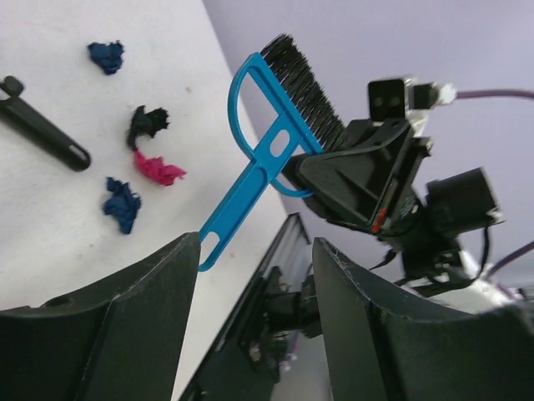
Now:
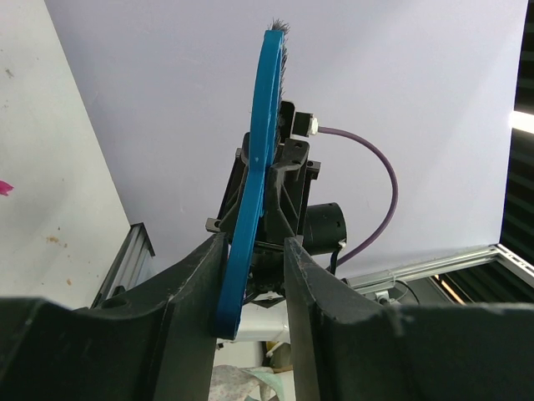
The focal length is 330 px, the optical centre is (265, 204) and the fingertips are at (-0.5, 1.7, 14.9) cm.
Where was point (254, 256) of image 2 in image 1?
[392, 240]
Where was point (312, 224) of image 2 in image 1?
[447, 197]
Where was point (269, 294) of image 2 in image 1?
[423, 280]
